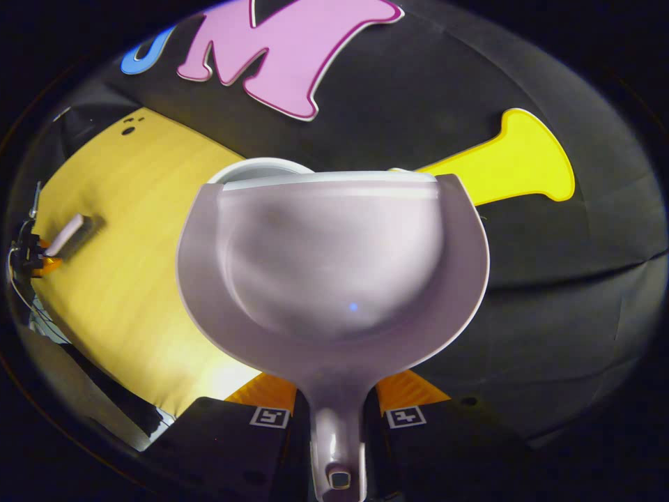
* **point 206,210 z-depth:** 0.153 metres
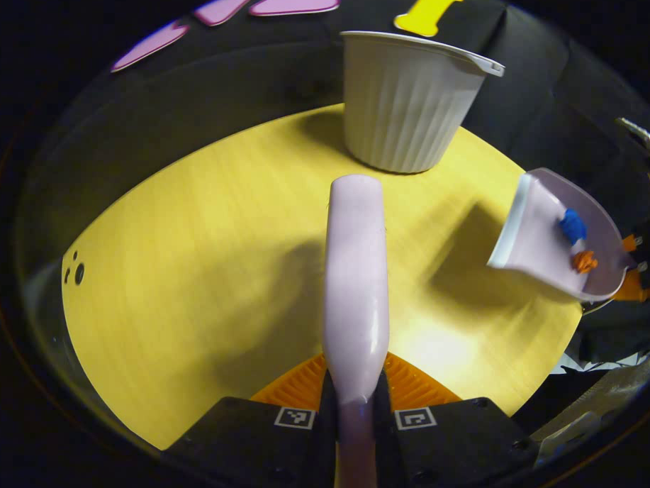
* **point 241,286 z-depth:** 0.261 metres
